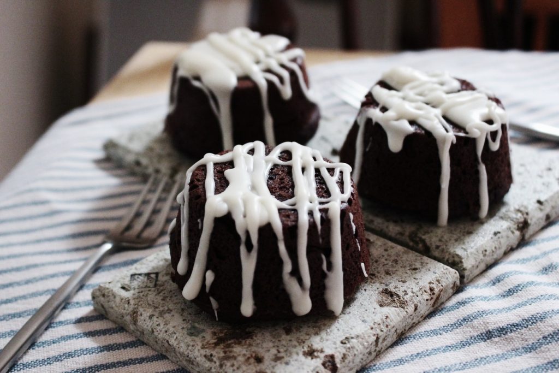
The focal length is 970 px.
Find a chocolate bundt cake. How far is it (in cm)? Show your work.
Position in the image: (268, 234)
Endpoints: (169, 238), (364, 232)
Size in pixels = √((364 − 169)² + (238 − 232)²) = 195 px
Real size ≈ 8.2 cm
Distance from the camera = focal length × real size / size in pixels = 970 × 8.2 / 195 = 40.8 cm
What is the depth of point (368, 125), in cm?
48.4
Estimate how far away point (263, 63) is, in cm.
55.2
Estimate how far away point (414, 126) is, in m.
0.47
